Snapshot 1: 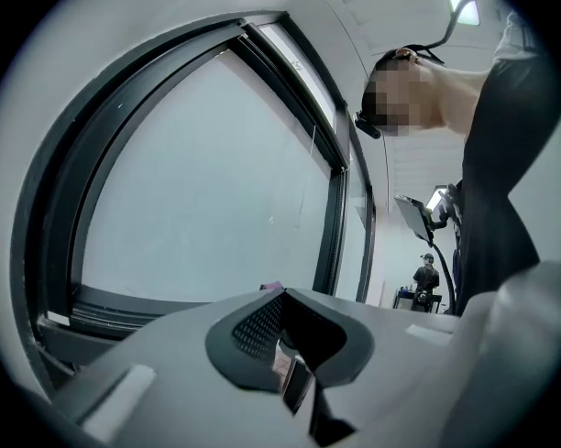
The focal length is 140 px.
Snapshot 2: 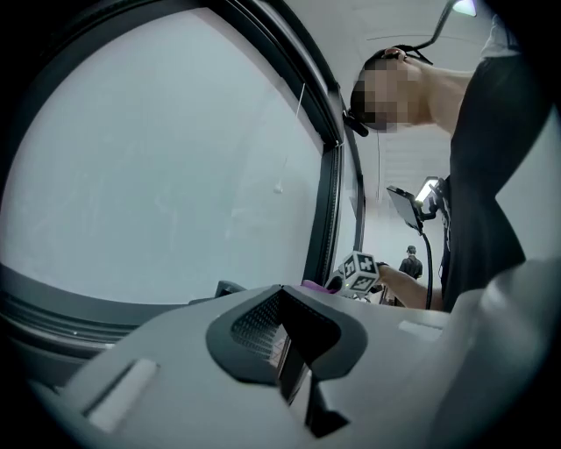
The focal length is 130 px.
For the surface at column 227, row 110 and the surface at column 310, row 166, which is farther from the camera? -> The surface at column 310, row 166
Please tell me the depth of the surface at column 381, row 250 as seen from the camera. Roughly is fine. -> 214 centimeters
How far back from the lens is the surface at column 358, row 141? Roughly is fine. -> 133 centimeters
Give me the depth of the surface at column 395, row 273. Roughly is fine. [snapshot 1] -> 256 centimeters
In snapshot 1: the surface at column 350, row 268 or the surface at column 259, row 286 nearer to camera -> The surface at column 259, row 286
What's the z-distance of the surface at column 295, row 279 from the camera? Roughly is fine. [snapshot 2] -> 54 centimeters
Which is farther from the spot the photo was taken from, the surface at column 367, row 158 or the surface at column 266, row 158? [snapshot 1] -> The surface at column 367, row 158
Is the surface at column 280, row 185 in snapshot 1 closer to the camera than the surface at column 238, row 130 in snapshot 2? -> No
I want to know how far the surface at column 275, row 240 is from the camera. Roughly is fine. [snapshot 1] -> 46 centimeters
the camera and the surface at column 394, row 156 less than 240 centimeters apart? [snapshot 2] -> Yes
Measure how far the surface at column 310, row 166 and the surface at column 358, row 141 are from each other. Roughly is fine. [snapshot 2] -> 134 centimeters
